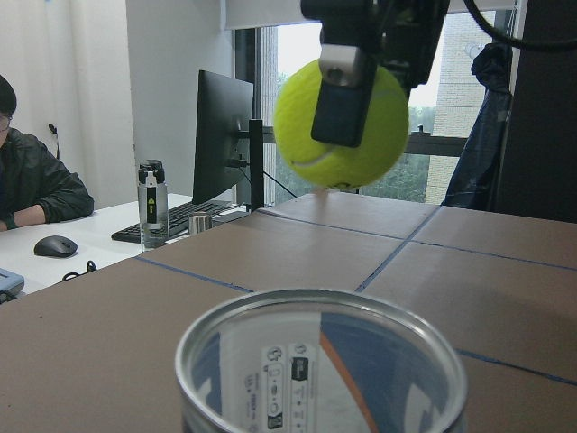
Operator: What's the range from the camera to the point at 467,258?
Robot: 80.5 cm
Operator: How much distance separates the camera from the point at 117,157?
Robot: 235.6 cm
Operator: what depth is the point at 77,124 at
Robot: 239.6 cm
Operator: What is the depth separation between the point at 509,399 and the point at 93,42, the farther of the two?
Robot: 182.8 cm
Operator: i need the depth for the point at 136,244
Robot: 113.7 cm
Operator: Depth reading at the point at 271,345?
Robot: 16.5 cm
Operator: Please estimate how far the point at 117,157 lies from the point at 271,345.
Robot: 242.3 cm
